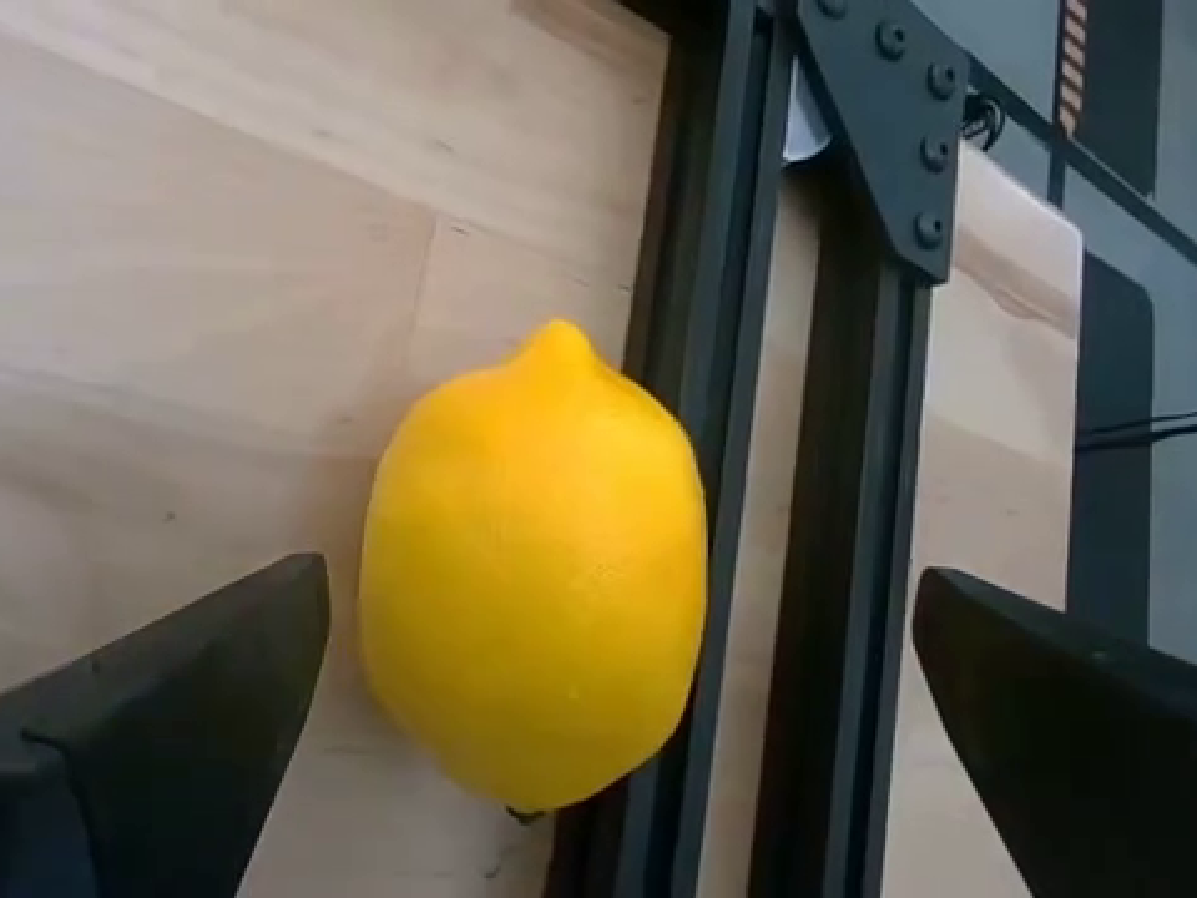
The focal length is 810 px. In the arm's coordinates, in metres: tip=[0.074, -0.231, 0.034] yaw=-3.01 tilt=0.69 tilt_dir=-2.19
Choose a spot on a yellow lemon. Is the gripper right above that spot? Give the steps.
Yellow lemon: at (532, 599)
Spot straight below the gripper: (629, 591)
Gap right in the image ≈ -0.012 m
Gap up in the image ≈ 0.000 m
Image right, in the arm's axes = (cos(yaw), sin(yaw)) = (cos(-3.01), sin(-3.01)) = (-0.991, -0.131)
Image up, in the arm's axes = (-sin(yaw), cos(yaw)) = (0.131, -0.991)
Move = gap right * image right + gap up * image up = -0.012 * (-0.991, -0.131) + 0.000 * (0.131, -0.991) = (0.012, 0.002) m
Target = tip + move = (0.074, -0.231) + (0.012, 0.002) = (0.086, -0.229) m
Length of the move = sqrt(0.012^2 + 0.002^2) = 0.012 m
Lined up (within 0.02 m)? 0.012 < 0.02, so yes
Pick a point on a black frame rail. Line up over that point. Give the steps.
Black frame rail: at (714, 375)
Spot straight below the gripper: (629, 591)
Gap right in the image ≈ 0.047 m
Gap up in the image ≈ 0.042 m
Image right, in the arm's axes = (cos(yaw), sin(yaw)) = (cos(-3.01), sin(-3.01)) = (-0.991, -0.131)
Image up, in the arm's axes = (-sin(yaw), cos(yaw)) = (0.131, -0.991)
Move = gap right * image right + gap up * image up = 0.047 * (-0.991, -0.131) + 0.042 * (0.131, -0.991) = (-0.041, -0.048) m
Target = tip + move = (0.074, -0.231) + (-0.041, -0.048) = (0.033, -0.279) m
Length of the move = sqrt((-0.041)^2 + (-0.048)^2) = 0.063 m
Lined up before the move (within 0.02 m)? 0.063 >= 0.02, so no
